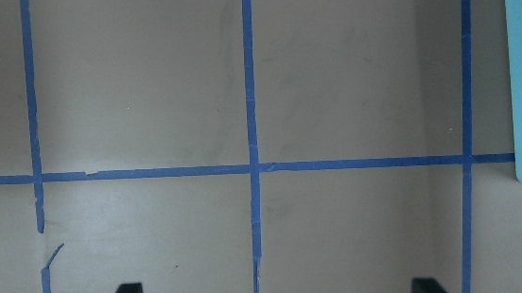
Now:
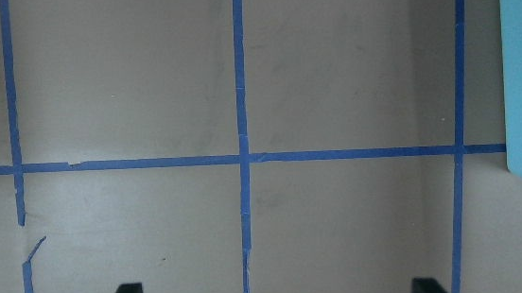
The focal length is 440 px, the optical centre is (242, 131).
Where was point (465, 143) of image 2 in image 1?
[473, 152]
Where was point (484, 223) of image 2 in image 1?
[494, 232]
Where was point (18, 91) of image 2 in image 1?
[38, 103]
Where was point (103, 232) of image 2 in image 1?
[118, 240]
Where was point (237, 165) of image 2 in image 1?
[248, 175]
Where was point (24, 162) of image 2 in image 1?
[43, 171]
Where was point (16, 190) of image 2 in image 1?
[36, 198]
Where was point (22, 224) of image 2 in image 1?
[41, 231]
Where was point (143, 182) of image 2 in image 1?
[156, 191]
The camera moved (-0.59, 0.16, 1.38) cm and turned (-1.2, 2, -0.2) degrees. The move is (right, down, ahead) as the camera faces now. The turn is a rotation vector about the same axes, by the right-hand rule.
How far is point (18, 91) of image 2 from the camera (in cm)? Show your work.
Match in image 1: (38, 103)
Lens distortion: small
Without the rotation = (38, 103) rotated by (1.2, -2, 0.2) degrees = (19, 92)
Disparity in x = 19 − 18 = 1 px, too small to triangulate
Depth ≈ 46.7 cm
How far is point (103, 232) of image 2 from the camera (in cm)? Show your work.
Match in image 1: (118, 240)
Lens distortion: small
Without the rotation = (118, 240) rotated by (1.2, -2, 0.2) degrees = (102, 231)
Disparity in x = 102 − 103 = -1 px, too small to triangulate
Depth ≈ 48.7 cm
